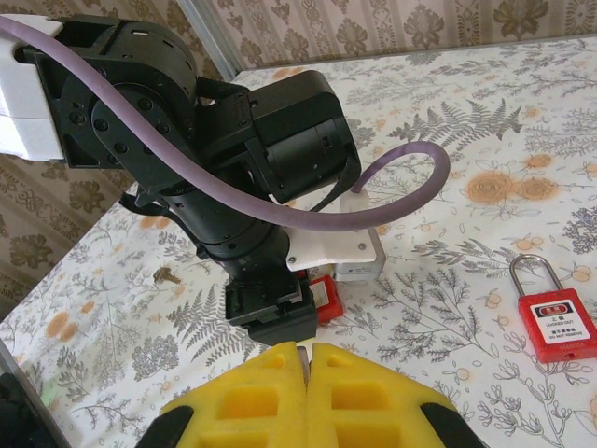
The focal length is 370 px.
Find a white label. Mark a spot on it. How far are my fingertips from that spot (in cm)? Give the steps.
Where the fingertips would meet: at (305, 362), depth ≈ 9.3 cm
White label: at (561, 324), depth ≈ 25.4 cm
Forward = object depth - fingertip depth = 25.4 - 9.3 = 16.1 cm
Right of the fingertips ≈ 18.2 cm
Down from the fingertips ≈ 3.5 cm
Distance = √(forward² + right² + down²) = √(16.1² + 18.2² + 3.5²) = 24.5 cm
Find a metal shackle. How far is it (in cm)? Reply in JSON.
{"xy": [542, 260], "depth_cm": 30.2}
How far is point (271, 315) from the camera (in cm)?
27.9
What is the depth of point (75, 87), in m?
0.159
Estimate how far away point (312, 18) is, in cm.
70.3
